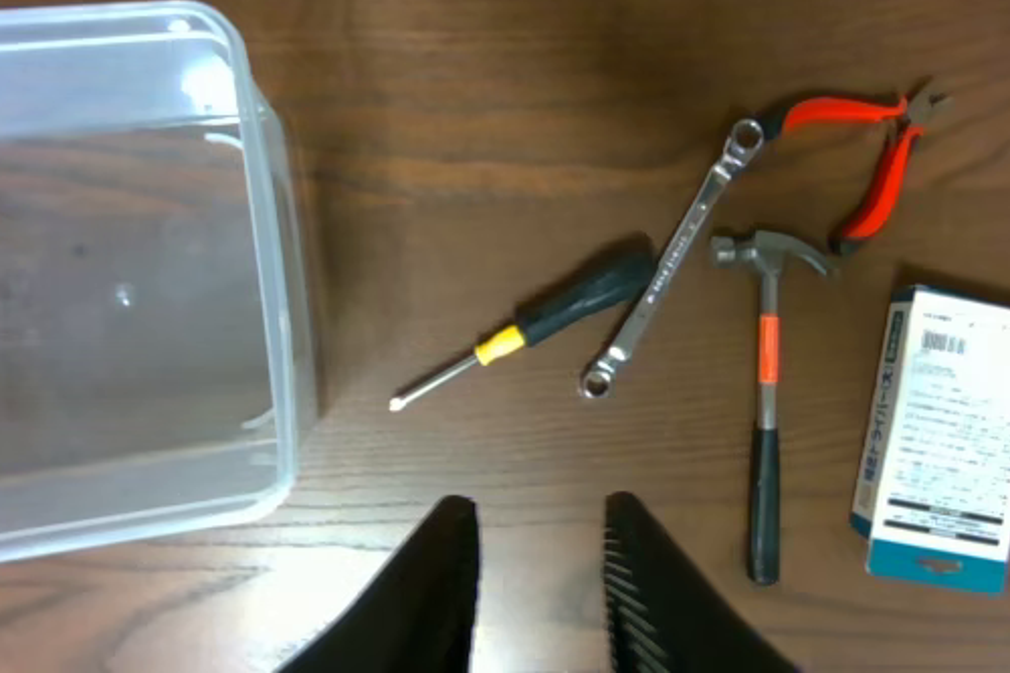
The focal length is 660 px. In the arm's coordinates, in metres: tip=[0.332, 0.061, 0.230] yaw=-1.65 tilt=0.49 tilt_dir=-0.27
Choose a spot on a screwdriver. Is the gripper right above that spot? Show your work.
Screwdriver: at (613, 277)
Spot straight below the gripper: (483, 397)
Gap right in the picture ≈ 0.063 m
Gap up in the picture ≈ 0.060 m
Picture right, in the arm's axes = (cos(yaw), sin(yaw)) = (cos(-1.65), sin(-1.65)) = (-0.079, -0.997)
Picture up, in the arm's axes = (-sin(yaw), cos(yaw)) = (0.997, -0.079)
Move = gap right · picture right + gap up · picture up = 0.063 · (-0.079, -0.997) + 0.060 · (0.997, -0.079) = (0.055, -0.068) m
New position = tip + move = (0.332, 0.061) + (0.055, -0.068) = (0.387, -0.007) m
Length of the move = √(0.055² + (-0.068)²) = 0.087 m
Lined up (within 0.02 m)? 0.087 ≥ 0.02, so no
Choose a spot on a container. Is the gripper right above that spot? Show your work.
Container: at (102, 376)
Spot straight below the gripper: (483, 397)
Gap right in the picture ≈ -0.184 m
Gap up in the picture ≈ 0.009 m
Picture right, in the arm's axes = (cos(yaw), sin(yaw)) = (cos(-1.65), sin(-1.65)) = (-0.079, -0.997)
Picture up, in the arm's axes = (-sin(yaw), cos(yaw)) = (0.997, -0.079)
Move = gap right · picture right + gap up · picture up = -0.184 · (-0.079, -0.997) + 0.009 · (0.997, -0.079) = (0.024, 0.183) m
New position = tip + move = (0.332, 0.061) + (0.024, 0.183) = (0.356, 0.244) m
Length of the move = √(0.024² + 0.183²) = 0.185 m
Lined up (within 0.02 m)? 0.185 ≥ 0.02, so no
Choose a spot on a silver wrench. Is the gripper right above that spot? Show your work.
Silver wrench: at (744, 144)
Spot straight below the gripper: (483, 397)
Gap right in the picture ≈ 0.135 m
Gap up in the picture ≈ 0.132 m
Picture right, in the arm's axes = (cos(yaw), sin(yaw)) = (cos(-1.65), sin(-1.65)) = (-0.079, -0.997)
Picture up, in the arm's axes = (-sin(yaw), cos(yaw)) = (0.997, -0.079)
Move = gap right · picture right + gap up · picture up = 0.135 · (-0.079, -0.997) + 0.132 · (0.997, -0.079) = (0.121, -0.145) m
New position = tip + move = (0.332, 0.061) + (0.121, -0.145) = (0.453, -0.084) m
Length of the move = √(0.121² + (-0.145)²) = 0.189 m
Lined up (within 0.02 m)? 0.189 ≥ 0.02, so no
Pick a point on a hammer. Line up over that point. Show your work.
Hammer: at (766, 247)
Spot straight below the gripper: (483, 397)
Gap right in the picture ≈ 0.145 m
Gap up in the picture ≈ 0.078 m
Picture right, in the arm's axes = (cos(yaw), sin(yaw)) = (cos(-1.65), sin(-1.65)) = (-0.079, -0.997)
Picture up, in the arm's axes = (-sin(yaw), cos(yaw)) = (0.997, -0.079)
Move = gap right · picture right + gap up · picture up = 0.145 · (-0.079, -0.997) + 0.078 · (0.997, -0.079) = (0.066, -0.151) m
New position = tip + move = (0.332, 0.061) + (0.066, -0.151) = (0.398, -0.090) m
Length of the move = √(0.066² + (-0.151)²) = 0.165 m
Lined up already (within 0.02 m)? 0.165 ≥ 0.02, so no
